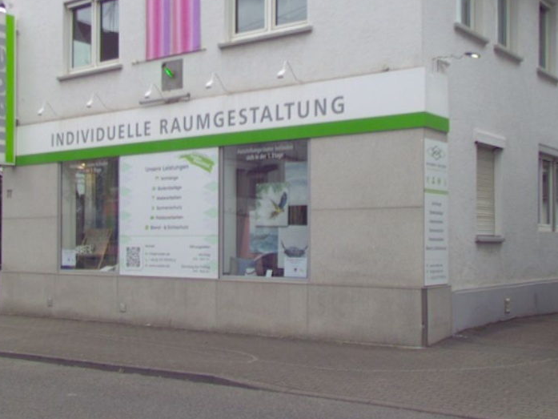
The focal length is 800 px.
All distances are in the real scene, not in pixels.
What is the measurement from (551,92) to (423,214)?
6344 millimetres

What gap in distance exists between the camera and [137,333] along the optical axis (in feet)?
43.3

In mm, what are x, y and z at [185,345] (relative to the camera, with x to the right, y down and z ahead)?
(-1402, 1965, 11768)

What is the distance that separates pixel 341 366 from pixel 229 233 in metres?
4.11

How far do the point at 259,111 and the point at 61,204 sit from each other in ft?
16.9

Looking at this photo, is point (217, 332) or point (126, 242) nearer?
point (217, 332)

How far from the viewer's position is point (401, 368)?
9.82m

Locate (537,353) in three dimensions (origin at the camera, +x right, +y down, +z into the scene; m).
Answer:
(3.31, 1.81, 10.62)

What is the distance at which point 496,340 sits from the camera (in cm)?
1181

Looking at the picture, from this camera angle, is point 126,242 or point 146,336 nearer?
point 146,336

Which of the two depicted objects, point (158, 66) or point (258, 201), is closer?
point (158, 66)

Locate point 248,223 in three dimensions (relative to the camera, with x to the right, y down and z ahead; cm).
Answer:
(-61, 26, 1566)

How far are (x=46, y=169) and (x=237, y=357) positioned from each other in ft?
23.6

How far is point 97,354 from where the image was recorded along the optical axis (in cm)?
1099

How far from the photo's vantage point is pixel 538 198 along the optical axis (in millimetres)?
15400

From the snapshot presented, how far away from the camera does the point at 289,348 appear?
37.3ft

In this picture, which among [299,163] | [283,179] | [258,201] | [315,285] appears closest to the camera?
[315,285]

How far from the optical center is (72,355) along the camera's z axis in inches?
430

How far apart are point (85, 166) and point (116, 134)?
11.9 ft

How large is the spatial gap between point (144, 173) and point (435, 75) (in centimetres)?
549

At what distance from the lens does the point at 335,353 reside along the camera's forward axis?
426 inches

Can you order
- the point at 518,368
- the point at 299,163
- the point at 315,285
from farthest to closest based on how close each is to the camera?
the point at 299,163 > the point at 315,285 > the point at 518,368

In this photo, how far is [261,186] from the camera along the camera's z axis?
13.4 m
